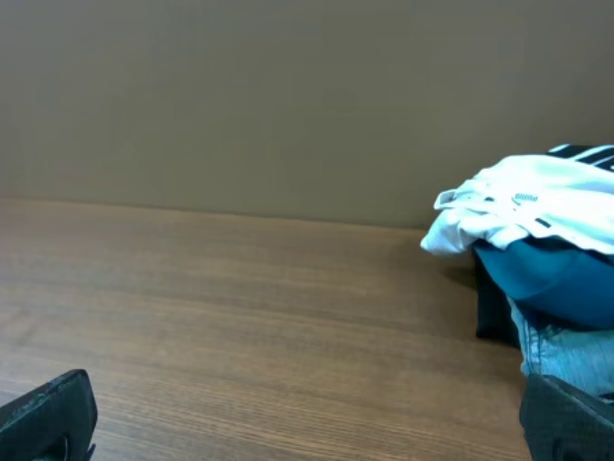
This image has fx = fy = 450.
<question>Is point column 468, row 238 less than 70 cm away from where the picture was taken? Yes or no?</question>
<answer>Yes.</answer>
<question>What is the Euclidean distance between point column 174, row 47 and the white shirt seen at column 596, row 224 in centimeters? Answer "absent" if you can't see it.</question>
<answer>52.4 cm.</answer>
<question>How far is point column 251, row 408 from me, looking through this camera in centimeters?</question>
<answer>33.9 cm.</answer>
